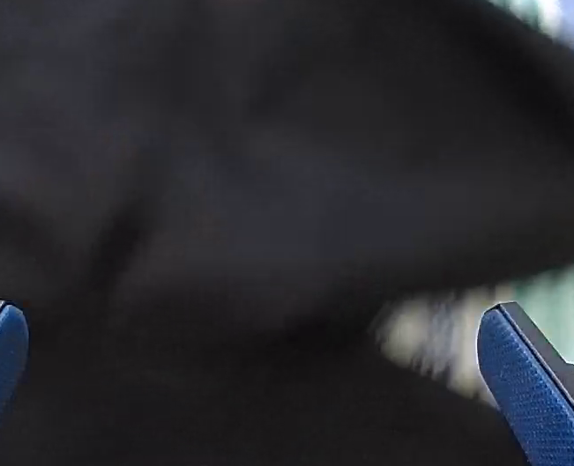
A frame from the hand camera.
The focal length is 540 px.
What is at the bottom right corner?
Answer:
It is one of the gripper's fingers, with a textured pad.
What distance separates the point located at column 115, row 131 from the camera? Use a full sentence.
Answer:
From the viewpoint of this photo, the point located at column 115, row 131 is 0.167 meters away.
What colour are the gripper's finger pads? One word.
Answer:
Blue
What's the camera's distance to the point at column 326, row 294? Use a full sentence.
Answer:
The point at column 326, row 294 has a depth from the camera of 0.167 meters.
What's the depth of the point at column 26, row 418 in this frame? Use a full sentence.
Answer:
The range from the camera to the point at column 26, row 418 is 0.134 meters.
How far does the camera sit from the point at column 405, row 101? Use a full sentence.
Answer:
The z-distance from the camera to the point at column 405, row 101 is 0.207 meters.
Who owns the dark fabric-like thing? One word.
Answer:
Unknown
